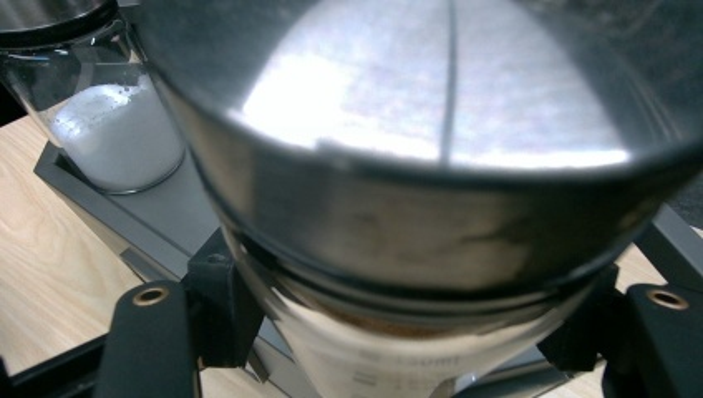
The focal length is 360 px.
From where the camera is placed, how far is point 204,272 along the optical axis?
72 mm

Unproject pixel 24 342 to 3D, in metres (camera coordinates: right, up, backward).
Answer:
(-0.242, -0.106, -0.266)

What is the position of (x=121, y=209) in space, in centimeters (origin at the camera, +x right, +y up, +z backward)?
(-11.3, -0.5, -17.7)

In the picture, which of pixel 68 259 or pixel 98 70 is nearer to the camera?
pixel 98 70

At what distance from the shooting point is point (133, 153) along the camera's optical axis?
191 mm

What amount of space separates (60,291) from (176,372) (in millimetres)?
328

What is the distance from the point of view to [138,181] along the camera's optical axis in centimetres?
20.1

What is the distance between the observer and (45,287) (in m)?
0.295

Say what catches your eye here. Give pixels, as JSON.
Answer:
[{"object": "brown-filled jar", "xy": [431, 249]}]

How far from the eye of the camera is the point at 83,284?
0.298 metres

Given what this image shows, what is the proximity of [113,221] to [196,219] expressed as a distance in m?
0.039

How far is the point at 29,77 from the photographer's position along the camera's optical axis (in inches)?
6.20

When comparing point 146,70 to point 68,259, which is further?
point 68,259

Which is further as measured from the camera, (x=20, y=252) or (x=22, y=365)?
(x=20, y=252)

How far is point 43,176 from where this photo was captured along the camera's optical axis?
18.9 centimetres

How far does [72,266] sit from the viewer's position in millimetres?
309

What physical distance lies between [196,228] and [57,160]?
0.086 m
